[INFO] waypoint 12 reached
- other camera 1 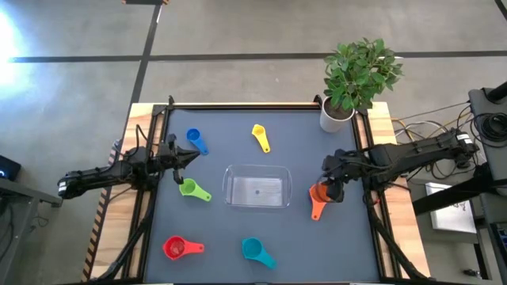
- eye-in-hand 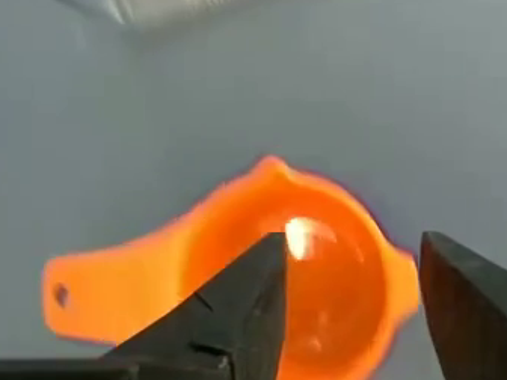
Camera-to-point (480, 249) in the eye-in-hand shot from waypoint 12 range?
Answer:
8.5 inches
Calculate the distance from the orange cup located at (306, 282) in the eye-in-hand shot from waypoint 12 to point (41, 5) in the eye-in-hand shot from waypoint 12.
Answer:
8.7 inches
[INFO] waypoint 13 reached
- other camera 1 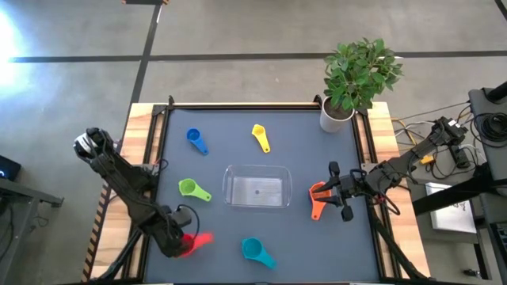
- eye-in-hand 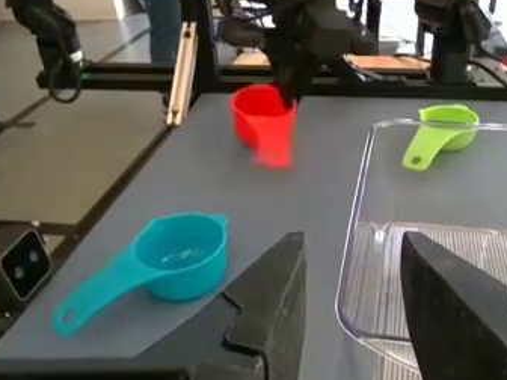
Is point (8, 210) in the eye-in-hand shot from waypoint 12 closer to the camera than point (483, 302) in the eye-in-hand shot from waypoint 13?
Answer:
No
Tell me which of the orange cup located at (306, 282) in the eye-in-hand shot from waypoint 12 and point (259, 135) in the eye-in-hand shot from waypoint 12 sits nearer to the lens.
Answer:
The orange cup located at (306, 282) in the eye-in-hand shot from waypoint 12
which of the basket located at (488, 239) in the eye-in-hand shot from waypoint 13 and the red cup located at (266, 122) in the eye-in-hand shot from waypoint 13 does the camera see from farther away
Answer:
The red cup
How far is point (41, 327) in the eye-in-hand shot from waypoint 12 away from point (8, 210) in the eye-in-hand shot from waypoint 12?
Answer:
2.5 inches
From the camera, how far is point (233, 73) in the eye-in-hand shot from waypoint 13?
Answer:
31.3 inches
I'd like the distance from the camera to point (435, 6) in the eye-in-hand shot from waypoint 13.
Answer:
24.2 inches
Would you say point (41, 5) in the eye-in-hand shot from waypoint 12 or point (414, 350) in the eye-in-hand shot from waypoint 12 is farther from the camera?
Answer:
Point (41, 5) in the eye-in-hand shot from waypoint 12
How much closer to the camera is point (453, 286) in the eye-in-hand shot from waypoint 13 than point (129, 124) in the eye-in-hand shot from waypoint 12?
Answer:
7.6 inches
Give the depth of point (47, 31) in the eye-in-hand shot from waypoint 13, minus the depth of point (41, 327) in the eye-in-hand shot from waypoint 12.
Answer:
17.6 inches
